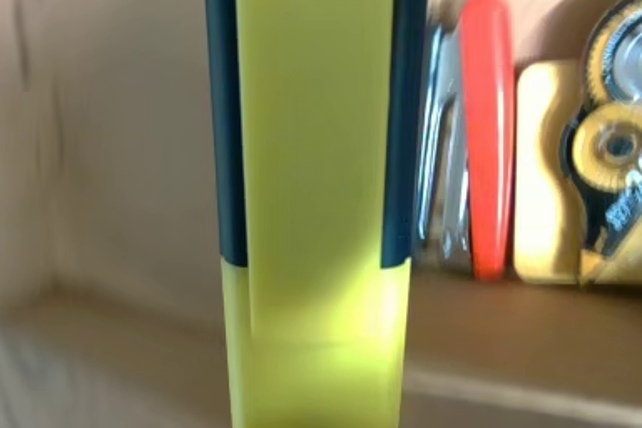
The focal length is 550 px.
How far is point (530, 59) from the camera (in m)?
0.202
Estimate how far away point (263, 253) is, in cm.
6.8
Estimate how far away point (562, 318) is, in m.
0.202
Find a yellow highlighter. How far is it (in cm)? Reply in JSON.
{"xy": [316, 44], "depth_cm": 6.1}
